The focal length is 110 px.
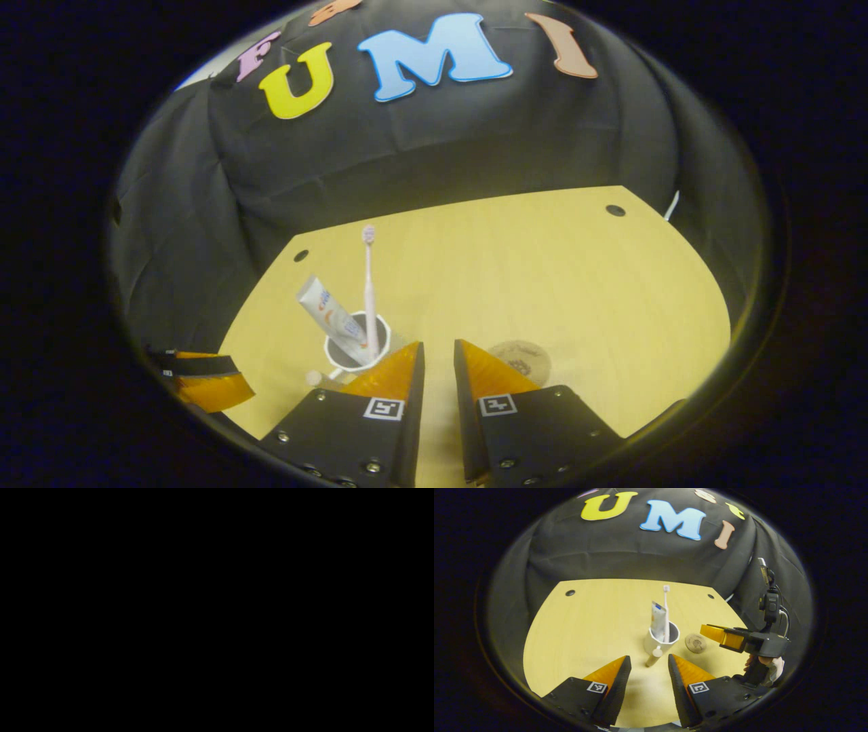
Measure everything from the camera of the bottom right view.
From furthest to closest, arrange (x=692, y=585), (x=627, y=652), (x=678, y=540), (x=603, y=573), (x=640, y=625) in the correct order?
(x=692, y=585) > (x=603, y=573) > (x=678, y=540) > (x=640, y=625) > (x=627, y=652)

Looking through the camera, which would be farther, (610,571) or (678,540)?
(610,571)

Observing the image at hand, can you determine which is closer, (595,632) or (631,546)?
(595,632)

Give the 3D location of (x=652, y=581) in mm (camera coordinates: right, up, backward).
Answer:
(13, 262, -787)

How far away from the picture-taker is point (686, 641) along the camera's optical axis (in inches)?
16.38

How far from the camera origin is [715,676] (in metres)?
0.295

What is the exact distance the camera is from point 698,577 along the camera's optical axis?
2.594 feet

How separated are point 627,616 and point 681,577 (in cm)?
56.4

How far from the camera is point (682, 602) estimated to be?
635mm

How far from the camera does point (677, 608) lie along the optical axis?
22.75 inches

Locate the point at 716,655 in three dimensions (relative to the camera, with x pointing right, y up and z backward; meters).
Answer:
(0.288, -0.216, -0.373)

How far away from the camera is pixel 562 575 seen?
0.562m

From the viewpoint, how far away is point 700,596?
732mm

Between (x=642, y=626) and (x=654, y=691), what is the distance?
11.72 inches

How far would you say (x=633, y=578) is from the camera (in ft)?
2.473

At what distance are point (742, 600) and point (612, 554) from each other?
41.33 inches

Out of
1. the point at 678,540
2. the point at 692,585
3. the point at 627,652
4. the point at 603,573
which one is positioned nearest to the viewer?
the point at 627,652

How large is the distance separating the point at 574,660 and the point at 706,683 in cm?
38.5

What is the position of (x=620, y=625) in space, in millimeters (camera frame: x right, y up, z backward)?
(-124, -61, -432)

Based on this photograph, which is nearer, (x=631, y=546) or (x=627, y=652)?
(x=627, y=652)

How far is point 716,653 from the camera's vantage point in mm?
386

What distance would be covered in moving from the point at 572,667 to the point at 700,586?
105.8 cm

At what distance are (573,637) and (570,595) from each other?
348mm
